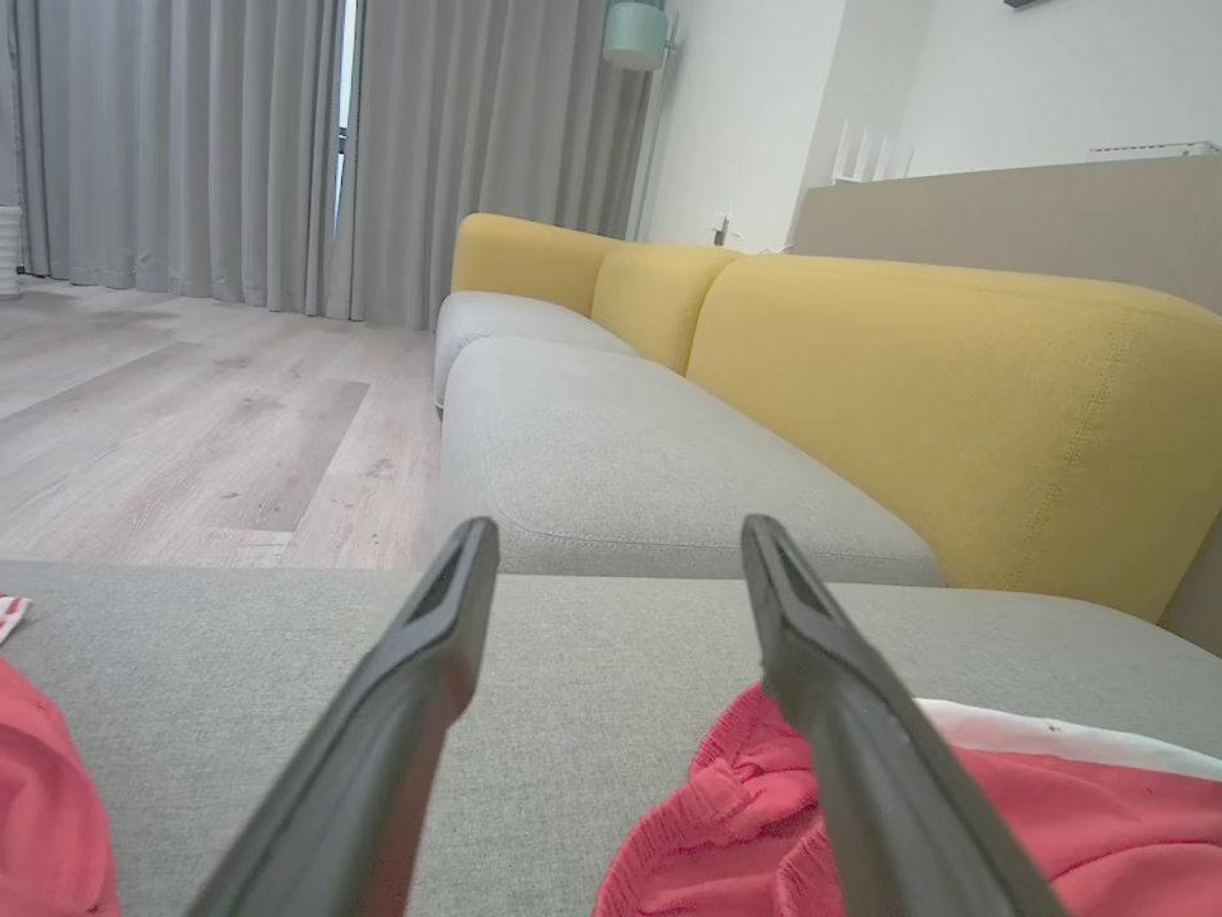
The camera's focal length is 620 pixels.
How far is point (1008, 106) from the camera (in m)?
1.42
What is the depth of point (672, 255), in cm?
190.3
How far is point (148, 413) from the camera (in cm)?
152.9
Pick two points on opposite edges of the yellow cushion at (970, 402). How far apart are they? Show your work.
True span ≈ 40.2 cm
Edge pixels: (943, 565), (993, 272)
Apparent span = √((993 − 943)² + (565 − 272)²) = 297 px
